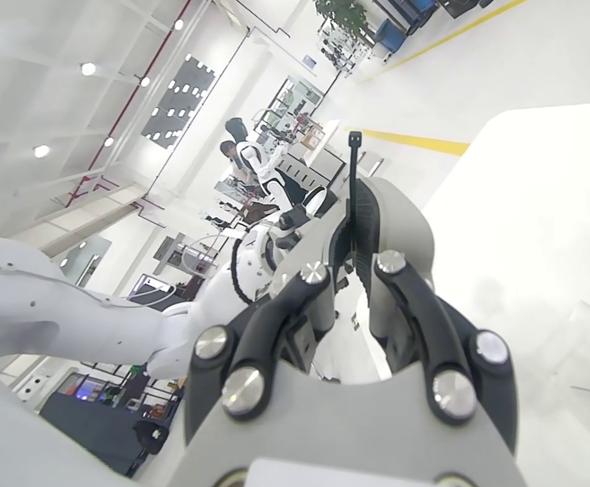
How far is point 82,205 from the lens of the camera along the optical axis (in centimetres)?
682.5

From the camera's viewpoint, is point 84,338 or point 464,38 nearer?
point 84,338

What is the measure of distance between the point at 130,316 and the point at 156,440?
14.889ft

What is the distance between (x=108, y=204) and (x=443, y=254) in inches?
305.92

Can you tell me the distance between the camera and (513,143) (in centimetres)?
44.9

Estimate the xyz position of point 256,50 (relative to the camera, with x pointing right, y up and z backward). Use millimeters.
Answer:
(-862, 4388, -5891)

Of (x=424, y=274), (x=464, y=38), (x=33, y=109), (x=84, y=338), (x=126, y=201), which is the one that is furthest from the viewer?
(x=126, y=201)

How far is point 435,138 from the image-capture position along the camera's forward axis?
6.497 ft

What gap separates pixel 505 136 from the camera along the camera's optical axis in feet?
1.556

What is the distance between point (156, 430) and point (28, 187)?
4831 millimetres

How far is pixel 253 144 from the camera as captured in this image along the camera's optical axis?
105.92 inches

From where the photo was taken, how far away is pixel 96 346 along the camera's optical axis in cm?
52.0

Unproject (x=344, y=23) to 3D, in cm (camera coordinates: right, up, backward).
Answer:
(85.6, 389.4, -424.1)

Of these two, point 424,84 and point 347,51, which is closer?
point 424,84

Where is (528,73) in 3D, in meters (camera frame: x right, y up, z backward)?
(1.444, 1.043, -1.313)

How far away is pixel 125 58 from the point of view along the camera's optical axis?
18.495ft

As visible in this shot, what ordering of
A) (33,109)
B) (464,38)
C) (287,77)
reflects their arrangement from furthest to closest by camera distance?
(287,77), (33,109), (464,38)

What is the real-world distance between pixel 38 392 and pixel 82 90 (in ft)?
15.981

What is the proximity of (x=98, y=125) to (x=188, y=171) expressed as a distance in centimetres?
180.7

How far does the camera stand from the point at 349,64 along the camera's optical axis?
17.370 feet

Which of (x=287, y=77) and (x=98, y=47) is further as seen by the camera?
(x=287, y=77)

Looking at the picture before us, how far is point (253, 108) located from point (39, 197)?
4.344 metres

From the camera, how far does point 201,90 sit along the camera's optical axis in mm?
6334
